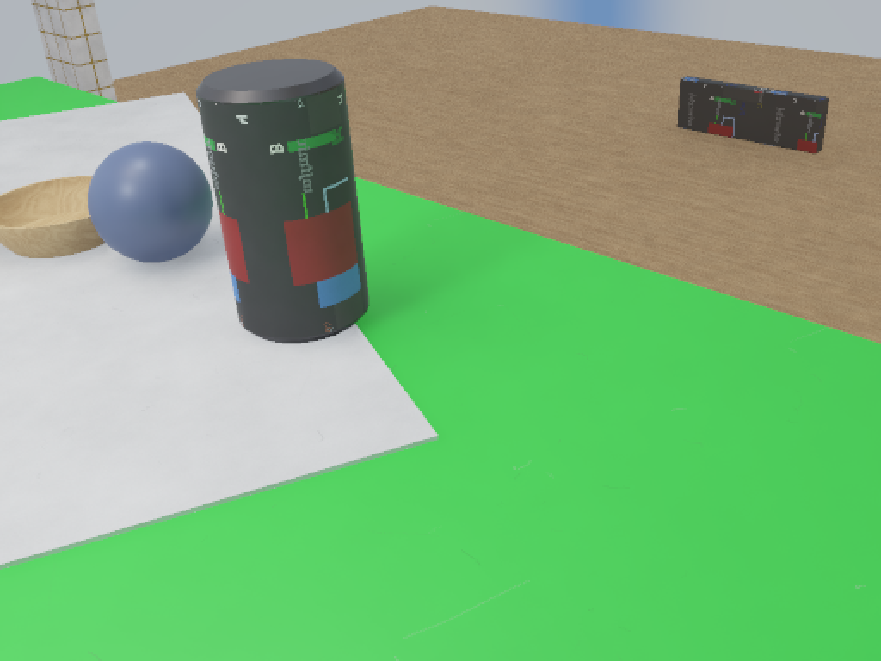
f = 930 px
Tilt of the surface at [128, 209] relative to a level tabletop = 75°
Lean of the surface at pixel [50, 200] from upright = 28°
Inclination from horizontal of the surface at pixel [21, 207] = 63°
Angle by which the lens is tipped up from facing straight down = 61°
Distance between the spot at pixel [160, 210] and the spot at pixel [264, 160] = 13 centimetres
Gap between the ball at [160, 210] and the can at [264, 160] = 6 centimetres
